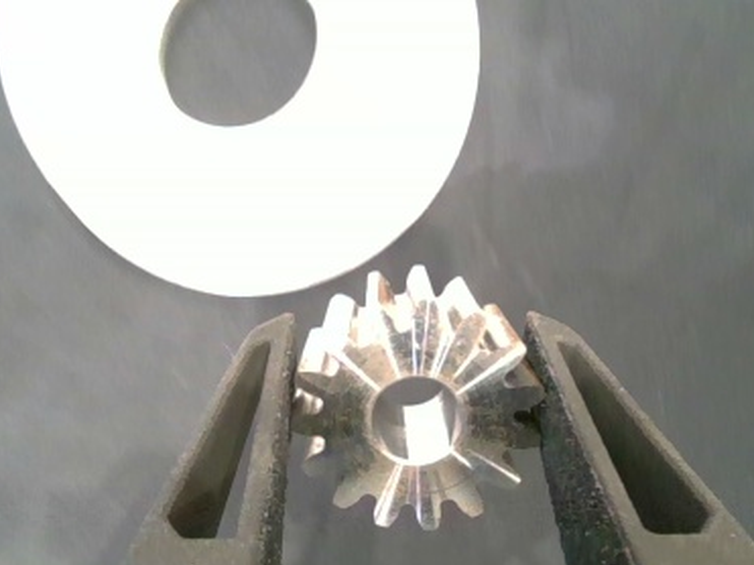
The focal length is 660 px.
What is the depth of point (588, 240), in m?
0.197
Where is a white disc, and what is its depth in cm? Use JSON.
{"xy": [248, 210], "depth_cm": 20.0}
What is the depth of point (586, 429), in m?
0.091
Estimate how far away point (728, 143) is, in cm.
19.0
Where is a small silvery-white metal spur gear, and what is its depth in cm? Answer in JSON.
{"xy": [415, 379], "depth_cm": 11.7}
